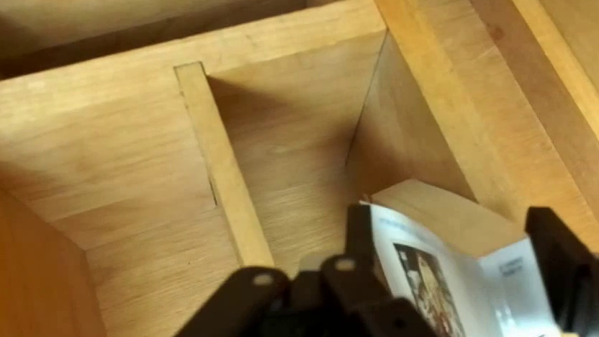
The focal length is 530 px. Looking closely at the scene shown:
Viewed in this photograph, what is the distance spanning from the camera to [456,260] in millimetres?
155

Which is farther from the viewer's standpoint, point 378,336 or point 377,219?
point 377,219

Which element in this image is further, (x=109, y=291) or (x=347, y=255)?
(x=109, y=291)

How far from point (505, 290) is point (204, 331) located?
0.087 meters

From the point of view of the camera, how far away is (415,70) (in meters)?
0.204

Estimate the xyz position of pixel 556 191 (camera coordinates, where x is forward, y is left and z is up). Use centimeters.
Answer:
(34.5, -17.5, -1.5)

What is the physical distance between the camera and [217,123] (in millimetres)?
190

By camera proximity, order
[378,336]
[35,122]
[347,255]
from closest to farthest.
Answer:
[378,336], [347,255], [35,122]

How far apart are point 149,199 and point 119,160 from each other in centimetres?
5.0

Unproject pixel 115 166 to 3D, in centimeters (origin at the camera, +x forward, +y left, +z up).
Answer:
(23.3, 7.7, 0.1)

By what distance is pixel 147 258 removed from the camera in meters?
0.311

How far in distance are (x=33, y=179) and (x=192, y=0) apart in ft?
0.386

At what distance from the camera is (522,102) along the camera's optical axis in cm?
36.9

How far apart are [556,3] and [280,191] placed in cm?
21.9

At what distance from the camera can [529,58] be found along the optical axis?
1.158ft

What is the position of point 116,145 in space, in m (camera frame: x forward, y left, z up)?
(0.218, 0.072, 0.009)

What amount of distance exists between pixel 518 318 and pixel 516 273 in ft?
0.041

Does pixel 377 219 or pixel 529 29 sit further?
pixel 529 29

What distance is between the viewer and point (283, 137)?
265 millimetres

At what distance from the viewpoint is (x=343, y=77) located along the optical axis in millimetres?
232

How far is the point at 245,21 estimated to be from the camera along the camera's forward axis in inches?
11.97

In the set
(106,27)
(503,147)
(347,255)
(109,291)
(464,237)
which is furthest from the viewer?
(503,147)

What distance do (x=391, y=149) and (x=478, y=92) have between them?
0.518ft
